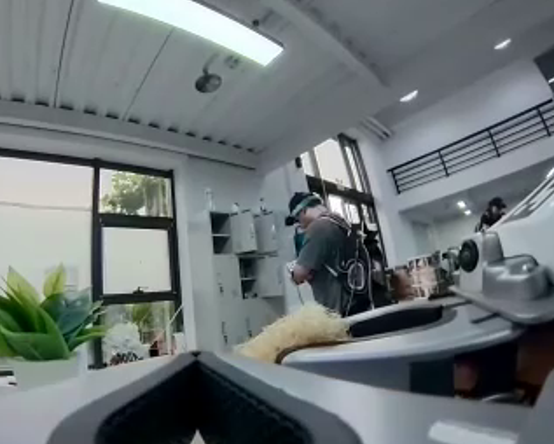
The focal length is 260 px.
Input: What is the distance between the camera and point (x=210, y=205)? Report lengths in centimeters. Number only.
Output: 256.4
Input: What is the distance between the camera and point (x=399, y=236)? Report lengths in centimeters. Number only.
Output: 795.2
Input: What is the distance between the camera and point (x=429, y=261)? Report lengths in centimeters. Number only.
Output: 573.7
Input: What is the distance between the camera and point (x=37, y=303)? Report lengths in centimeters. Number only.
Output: 18.5
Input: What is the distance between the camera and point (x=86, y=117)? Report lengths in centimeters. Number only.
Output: 204.1
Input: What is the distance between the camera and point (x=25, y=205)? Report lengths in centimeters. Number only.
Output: 175.7
